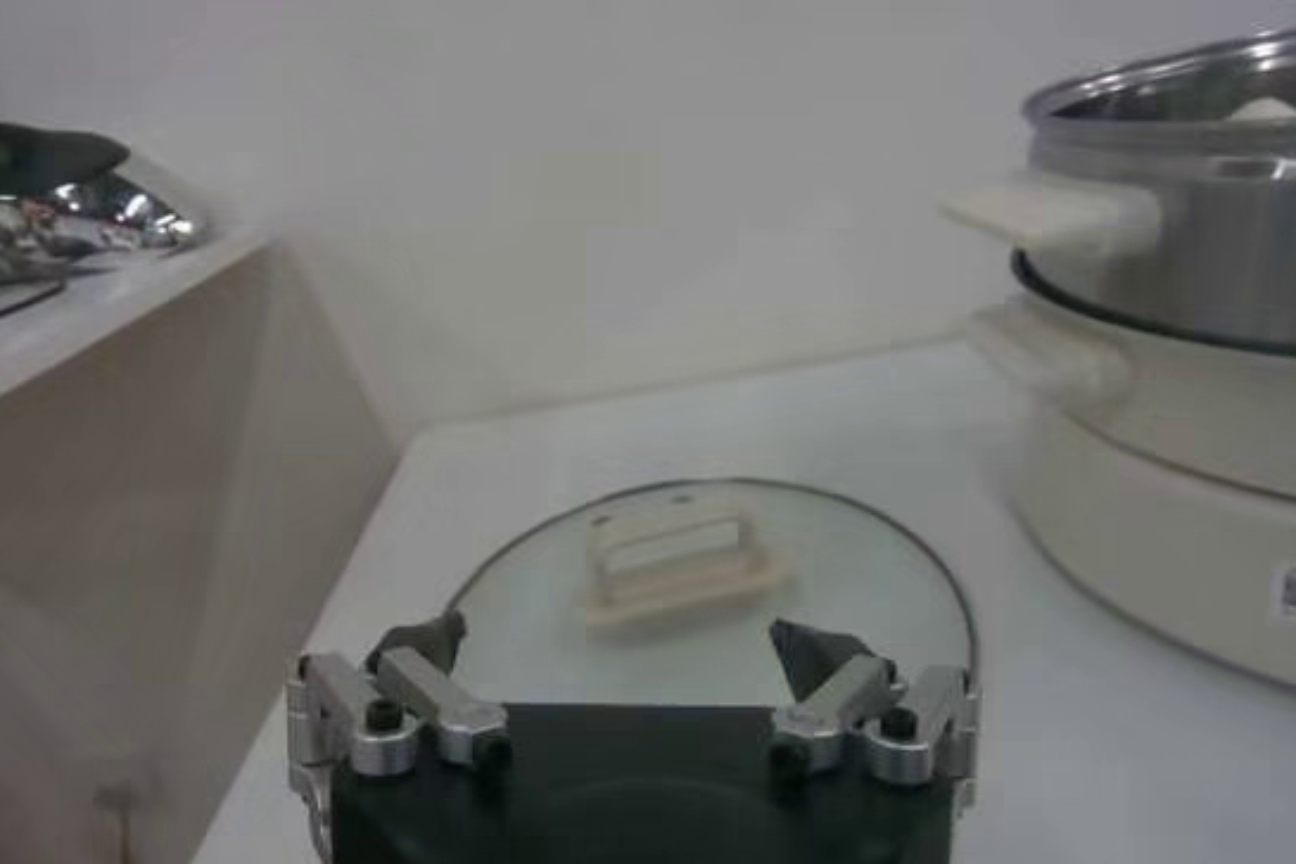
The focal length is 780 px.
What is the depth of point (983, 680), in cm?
34.9
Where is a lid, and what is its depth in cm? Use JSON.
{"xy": [620, 608], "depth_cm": 39.2}
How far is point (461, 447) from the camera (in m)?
0.663
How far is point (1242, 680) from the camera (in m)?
0.321
